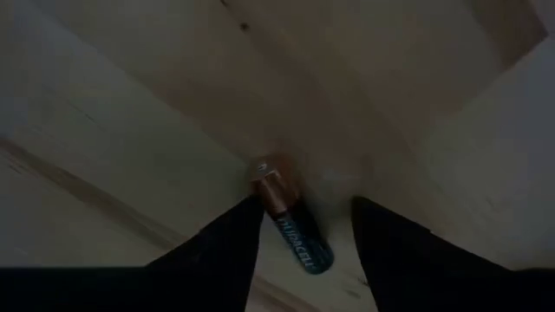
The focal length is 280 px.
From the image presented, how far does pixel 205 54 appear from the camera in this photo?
7.8 centimetres

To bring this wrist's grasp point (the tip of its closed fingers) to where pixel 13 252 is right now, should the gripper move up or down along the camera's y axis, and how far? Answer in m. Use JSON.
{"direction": "down", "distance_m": 0.020}

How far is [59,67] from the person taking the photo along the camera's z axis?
0.08m

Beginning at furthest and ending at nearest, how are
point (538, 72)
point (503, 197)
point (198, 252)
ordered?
point (503, 197) > point (538, 72) > point (198, 252)

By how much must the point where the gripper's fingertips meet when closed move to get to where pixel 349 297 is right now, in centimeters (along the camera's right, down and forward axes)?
(2.1, 4.5, 1.7)

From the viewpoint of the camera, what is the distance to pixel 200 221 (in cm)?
10.5

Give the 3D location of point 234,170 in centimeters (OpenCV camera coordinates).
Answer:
(-1.5, 0.4, 9.5)

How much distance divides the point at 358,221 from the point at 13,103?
11.5 cm

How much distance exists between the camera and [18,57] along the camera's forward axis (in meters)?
0.08

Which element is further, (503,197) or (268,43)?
(503,197)

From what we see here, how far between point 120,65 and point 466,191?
121mm

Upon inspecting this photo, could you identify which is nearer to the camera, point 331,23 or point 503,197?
point 331,23

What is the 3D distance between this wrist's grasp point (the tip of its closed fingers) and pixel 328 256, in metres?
0.02

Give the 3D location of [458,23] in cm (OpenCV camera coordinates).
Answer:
(4.9, -3.6, 7.5)

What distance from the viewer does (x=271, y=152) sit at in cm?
9.3

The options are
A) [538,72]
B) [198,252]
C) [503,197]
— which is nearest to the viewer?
[198,252]

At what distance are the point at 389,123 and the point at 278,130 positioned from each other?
35 millimetres

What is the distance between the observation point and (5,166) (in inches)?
3.70

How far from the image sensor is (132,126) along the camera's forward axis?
0.09m

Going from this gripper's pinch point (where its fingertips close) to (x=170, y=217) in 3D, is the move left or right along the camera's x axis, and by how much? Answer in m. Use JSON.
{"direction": "left", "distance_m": 0.051}

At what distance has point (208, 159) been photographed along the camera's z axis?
0.307 ft

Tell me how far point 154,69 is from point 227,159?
0.03m

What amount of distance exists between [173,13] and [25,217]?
3.73 inches

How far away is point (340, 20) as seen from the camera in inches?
2.95

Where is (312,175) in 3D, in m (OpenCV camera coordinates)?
(0.011, 0.006, 0.097)

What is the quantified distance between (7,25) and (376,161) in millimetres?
113

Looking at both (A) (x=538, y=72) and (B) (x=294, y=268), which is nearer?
(A) (x=538, y=72)
